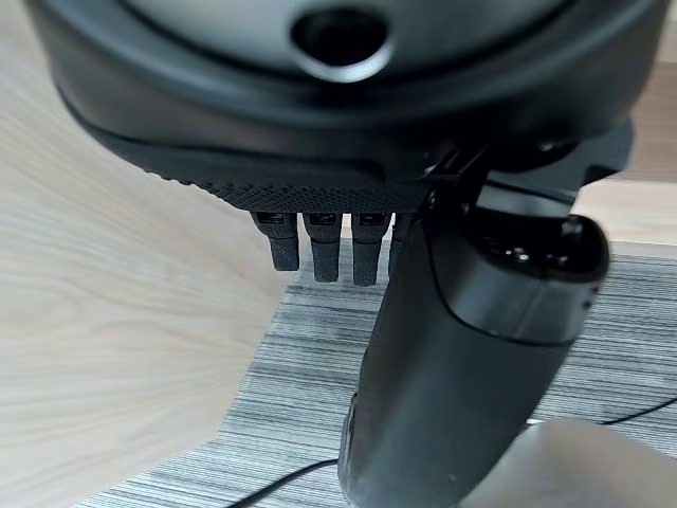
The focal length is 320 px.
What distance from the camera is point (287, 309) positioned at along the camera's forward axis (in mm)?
607

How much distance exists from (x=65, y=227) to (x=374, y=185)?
228 millimetres

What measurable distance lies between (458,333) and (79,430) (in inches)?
13.53

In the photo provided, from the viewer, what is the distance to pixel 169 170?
64mm

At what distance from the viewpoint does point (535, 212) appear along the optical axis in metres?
0.057

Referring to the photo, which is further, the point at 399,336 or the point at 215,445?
the point at 215,445

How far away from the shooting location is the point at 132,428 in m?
0.325

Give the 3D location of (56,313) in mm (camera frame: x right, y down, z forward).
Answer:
(-199, 31, 214)

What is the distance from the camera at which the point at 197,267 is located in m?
0.330

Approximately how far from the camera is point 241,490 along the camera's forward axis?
0.556 meters

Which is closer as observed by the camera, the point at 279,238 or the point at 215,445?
the point at 279,238

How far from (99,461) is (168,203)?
0.825ft

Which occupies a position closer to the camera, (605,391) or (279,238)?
(279,238)

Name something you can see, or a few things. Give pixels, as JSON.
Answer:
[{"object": "carpet", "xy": [308, 402]}, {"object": "pale wooden panel", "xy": [117, 348]}]

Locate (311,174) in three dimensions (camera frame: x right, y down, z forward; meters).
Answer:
(-0.008, -0.018, 0.063)

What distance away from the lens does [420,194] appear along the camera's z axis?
0.247ft

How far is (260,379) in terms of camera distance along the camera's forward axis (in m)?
0.588

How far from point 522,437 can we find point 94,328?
290 mm
